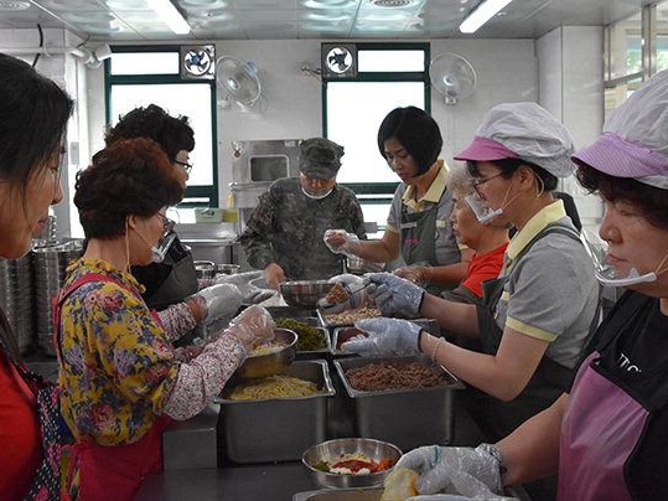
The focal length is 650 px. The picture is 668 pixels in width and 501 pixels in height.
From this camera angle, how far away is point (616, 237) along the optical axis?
1329 mm

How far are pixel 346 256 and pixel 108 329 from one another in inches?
119

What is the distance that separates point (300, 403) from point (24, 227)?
90 cm

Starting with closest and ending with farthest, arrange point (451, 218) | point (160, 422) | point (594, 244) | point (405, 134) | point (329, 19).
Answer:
1. point (160, 422)
2. point (451, 218)
3. point (405, 134)
4. point (594, 244)
5. point (329, 19)

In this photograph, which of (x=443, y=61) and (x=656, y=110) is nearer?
(x=656, y=110)

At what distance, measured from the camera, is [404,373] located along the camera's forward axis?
2.11 m

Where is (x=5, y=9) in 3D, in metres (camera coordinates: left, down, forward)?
(3.60, -2.65, 7.15)

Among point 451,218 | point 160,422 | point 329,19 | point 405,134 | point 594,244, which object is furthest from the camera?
point 329,19

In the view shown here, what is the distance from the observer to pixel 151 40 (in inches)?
345

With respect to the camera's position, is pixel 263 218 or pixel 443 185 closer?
pixel 443 185

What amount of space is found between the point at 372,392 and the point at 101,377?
77 centimetres

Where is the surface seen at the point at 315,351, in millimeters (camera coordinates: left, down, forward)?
(72, 393, 2522)

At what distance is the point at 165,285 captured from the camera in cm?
282

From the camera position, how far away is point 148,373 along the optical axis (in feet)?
5.69

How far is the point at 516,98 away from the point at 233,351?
8.09m

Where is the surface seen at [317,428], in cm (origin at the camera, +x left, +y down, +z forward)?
(5, 52, 188)

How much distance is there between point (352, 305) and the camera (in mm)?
3388

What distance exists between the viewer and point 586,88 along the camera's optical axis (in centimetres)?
814

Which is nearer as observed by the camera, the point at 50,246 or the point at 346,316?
the point at 346,316

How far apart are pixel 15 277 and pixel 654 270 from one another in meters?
3.39

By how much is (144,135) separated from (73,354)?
1366 millimetres

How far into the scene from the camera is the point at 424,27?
27.5 ft

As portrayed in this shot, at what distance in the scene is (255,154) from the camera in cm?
790
